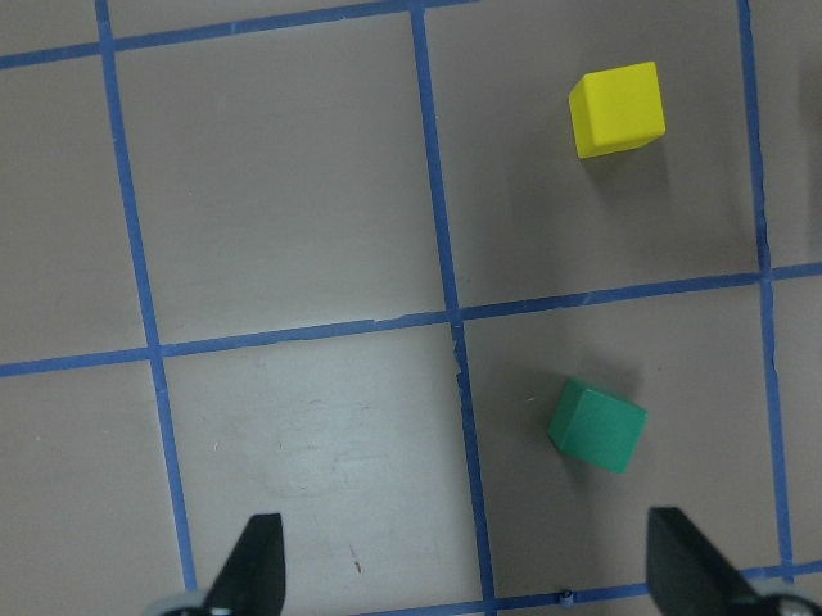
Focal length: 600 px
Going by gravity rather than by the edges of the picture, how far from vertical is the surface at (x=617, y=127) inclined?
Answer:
approximately 88 degrees
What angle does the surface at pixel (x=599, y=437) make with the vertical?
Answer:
approximately 89 degrees
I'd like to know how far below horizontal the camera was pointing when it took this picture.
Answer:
approximately 86 degrees
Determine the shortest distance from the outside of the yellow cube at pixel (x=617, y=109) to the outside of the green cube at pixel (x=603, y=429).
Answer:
approximately 16 cm
